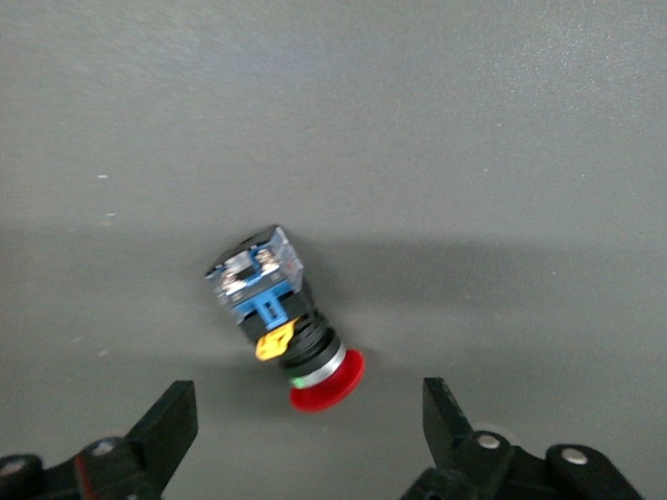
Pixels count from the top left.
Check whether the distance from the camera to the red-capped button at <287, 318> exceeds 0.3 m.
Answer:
No.
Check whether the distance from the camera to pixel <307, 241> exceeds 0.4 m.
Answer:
No.
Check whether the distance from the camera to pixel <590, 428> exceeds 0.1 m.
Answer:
Yes.
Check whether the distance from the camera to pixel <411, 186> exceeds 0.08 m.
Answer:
Yes.
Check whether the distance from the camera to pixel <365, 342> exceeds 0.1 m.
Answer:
Yes.
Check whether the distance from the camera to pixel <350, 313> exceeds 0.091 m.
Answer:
Yes.
